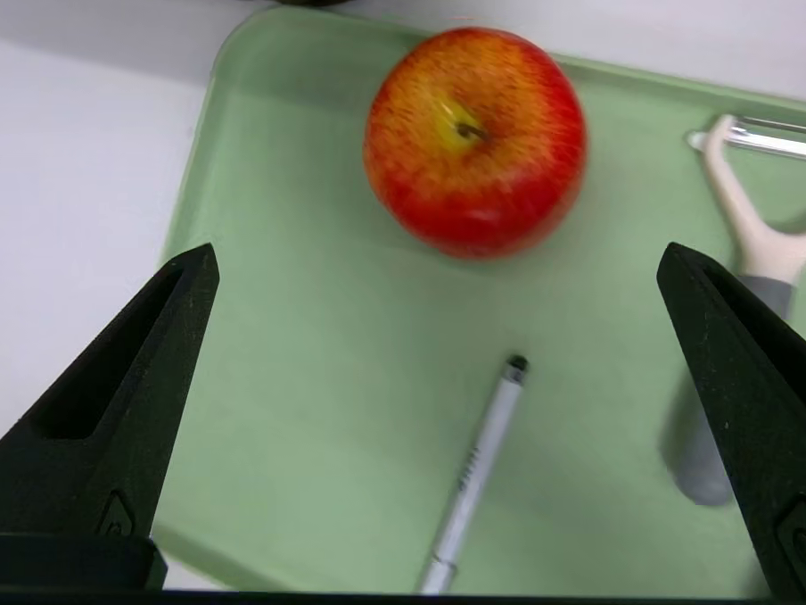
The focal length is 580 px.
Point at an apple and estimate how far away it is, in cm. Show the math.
Pixel: (474, 153)
Opposite edges: (398, 64), (557, 223)
Span in pixels = sqrt((557 - 398)**2 + (223 - 64)**2) = 225 px
Physical span ~ 7.9 cm
Depth = focal length * physical span / span in pixels = 580 * 7.9 / 225 = 20.4 cm
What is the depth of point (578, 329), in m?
0.246
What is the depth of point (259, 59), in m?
0.293
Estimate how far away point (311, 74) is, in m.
0.285
